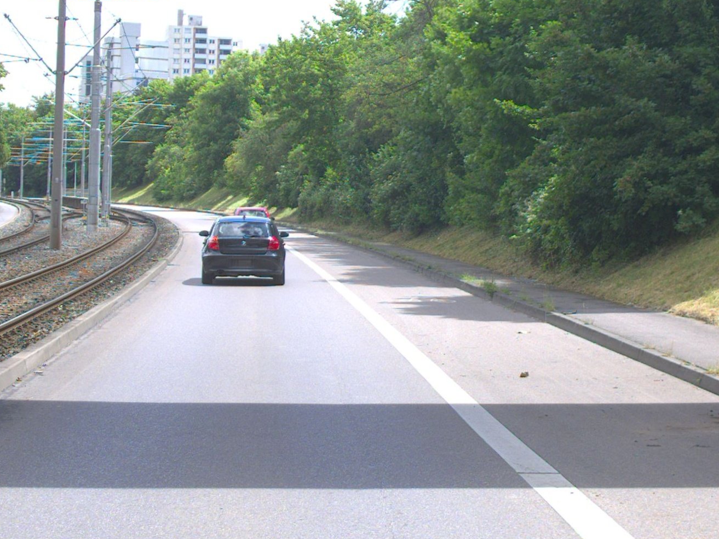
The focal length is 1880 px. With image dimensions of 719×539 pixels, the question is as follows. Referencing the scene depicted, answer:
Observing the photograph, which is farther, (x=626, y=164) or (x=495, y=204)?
(x=495, y=204)

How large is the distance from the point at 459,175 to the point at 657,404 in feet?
151

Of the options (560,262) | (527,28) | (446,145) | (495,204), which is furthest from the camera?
(446,145)

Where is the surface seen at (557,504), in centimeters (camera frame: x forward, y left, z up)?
(1041, -109, -129)

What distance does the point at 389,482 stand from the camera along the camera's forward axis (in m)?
11.2

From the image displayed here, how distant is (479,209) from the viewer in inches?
2060

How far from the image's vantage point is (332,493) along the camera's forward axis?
35.4 feet

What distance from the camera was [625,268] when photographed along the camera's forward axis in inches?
1347

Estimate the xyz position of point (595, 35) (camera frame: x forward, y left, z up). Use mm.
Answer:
(33723, -4230, 4165)

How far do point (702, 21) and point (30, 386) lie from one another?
18136 millimetres

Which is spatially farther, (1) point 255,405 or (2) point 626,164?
(2) point 626,164

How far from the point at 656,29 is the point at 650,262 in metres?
4.23

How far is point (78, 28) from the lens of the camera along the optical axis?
57.8 metres

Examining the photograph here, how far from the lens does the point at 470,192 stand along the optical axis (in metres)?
58.3

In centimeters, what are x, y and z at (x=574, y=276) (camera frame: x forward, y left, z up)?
(3764, -429, -13)

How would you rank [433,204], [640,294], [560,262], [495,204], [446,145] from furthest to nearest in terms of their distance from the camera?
[433,204]
[446,145]
[495,204]
[560,262]
[640,294]

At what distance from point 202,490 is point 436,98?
194ft

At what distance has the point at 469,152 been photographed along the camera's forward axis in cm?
5897

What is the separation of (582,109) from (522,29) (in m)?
9.64

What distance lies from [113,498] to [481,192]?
46725 millimetres

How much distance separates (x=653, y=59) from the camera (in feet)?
102

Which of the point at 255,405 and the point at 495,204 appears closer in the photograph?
the point at 255,405

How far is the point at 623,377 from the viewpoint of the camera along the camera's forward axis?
61.0 ft
